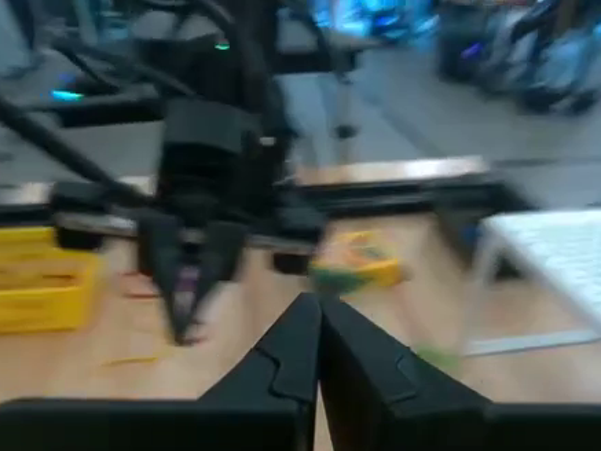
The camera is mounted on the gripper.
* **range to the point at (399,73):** 461.4 centimeters
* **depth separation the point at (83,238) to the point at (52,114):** 54.7 centimeters
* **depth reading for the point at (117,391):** 35.5 centimeters
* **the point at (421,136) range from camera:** 311.0 centimeters
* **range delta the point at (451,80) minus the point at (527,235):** 409.3 centimeters
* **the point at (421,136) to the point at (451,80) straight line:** 165.8 centimeters
